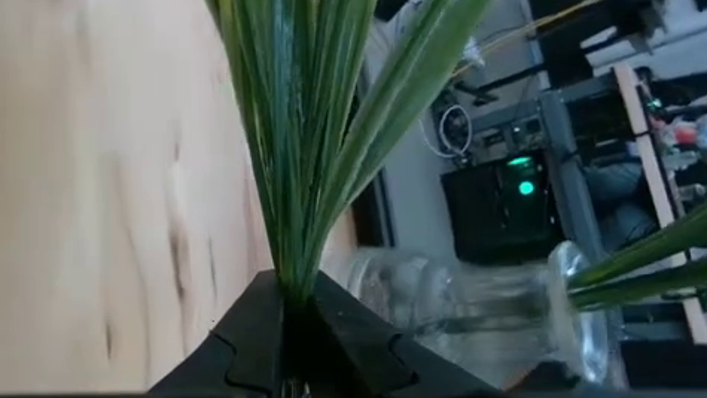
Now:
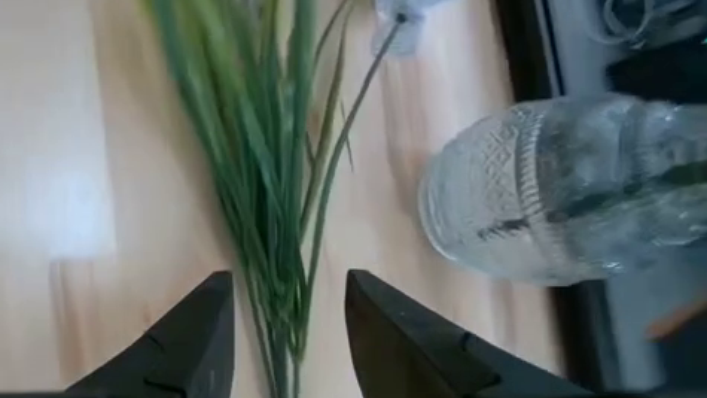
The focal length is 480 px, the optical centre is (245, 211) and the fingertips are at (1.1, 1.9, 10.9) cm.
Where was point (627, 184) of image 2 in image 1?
[420, 324]
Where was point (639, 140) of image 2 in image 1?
[429, 291]
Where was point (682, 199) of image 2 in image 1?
[454, 339]
